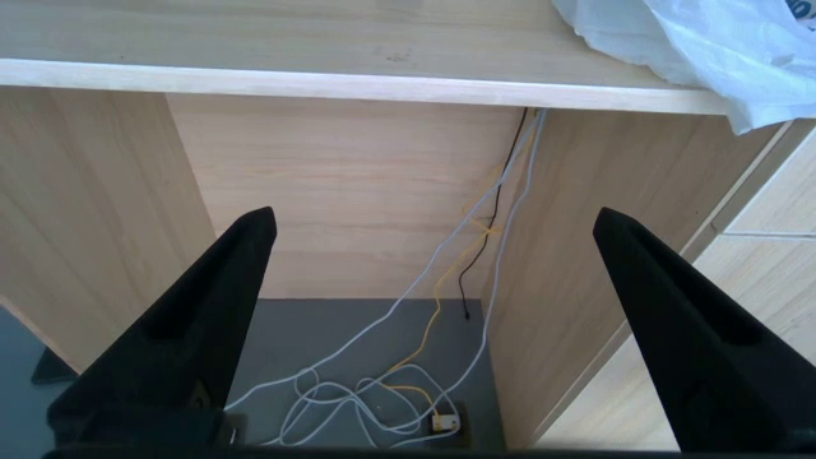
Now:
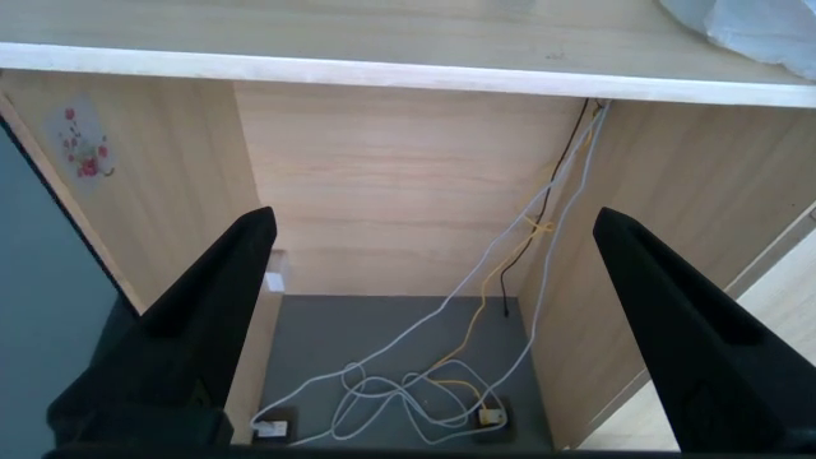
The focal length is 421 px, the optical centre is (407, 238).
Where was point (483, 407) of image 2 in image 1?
[435, 413]
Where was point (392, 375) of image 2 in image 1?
[346, 380]
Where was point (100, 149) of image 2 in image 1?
out of view
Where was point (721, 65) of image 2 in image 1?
[575, 67]
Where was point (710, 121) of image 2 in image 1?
[631, 123]
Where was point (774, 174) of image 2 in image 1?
[681, 179]
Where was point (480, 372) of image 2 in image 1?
[435, 377]
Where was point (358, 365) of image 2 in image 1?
[310, 369]
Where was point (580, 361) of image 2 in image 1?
[527, 368]
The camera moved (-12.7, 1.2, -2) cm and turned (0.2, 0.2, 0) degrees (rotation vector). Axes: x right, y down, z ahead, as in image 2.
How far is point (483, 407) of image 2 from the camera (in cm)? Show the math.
Same point in image 1: (435, 413)
Lens distortion: small
Without the rotation = (435, 413) rotated by (-0.2, -0.2, 0) degrees = (434, 415)
Shift in x = 434 - 483 = -49 px
Pixels from centre = 434 - 407 = 27 px
Depth = (focal length * move right - pixels from centre * move ahead) / shift = (421 * (-12.7) - 27 * (-2)) / (-49) = (-5346.7 - (-54)) / (-49) = -5292.7 / (-49) = 108.0 cm
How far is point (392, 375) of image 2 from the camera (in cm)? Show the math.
Same point in image 1: (346, 380)
Lens distortion: small
Without the rotation = (346, 380) rotated by (-0.2, -0.2, 0) degrees = (344, 382)
Shift in x = 344 - 392 = -48 px
Pixels from centre = 344 - 407 = -63 px
Depth = (focal length * move right - pixels from centre * move ahead) / shift = (421 * (-12.7) - (-63) * (-2)) / (-48) = (-5346.7 - 126) / (-48) = -5472.7 / (-48) = 114.0 cm
